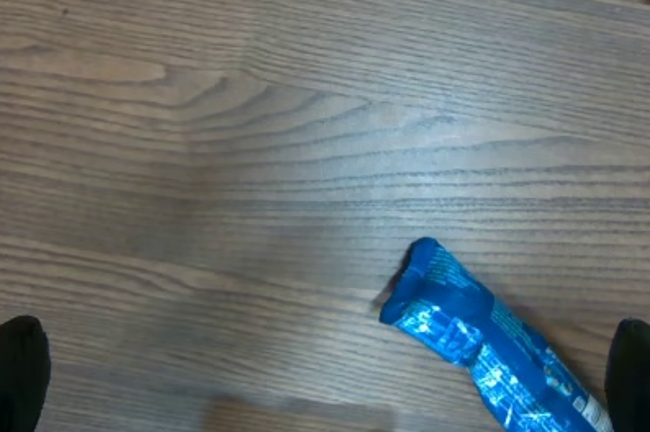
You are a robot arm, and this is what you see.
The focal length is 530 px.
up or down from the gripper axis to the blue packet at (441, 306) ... down
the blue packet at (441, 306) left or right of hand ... right
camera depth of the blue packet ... 31 cm
